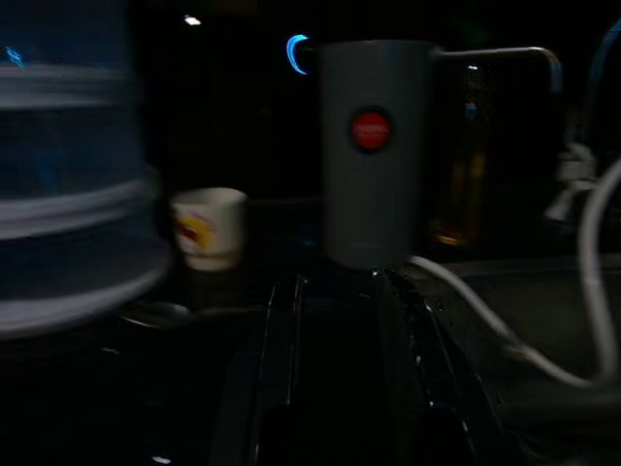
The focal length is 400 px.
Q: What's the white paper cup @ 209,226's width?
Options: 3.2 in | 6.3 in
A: 3.2 in
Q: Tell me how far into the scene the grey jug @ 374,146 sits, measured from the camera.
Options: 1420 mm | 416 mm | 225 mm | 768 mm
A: 416 mm
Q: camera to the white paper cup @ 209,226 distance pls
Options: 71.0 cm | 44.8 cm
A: 44.8 cm
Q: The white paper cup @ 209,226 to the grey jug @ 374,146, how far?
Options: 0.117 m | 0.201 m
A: 0.201 m
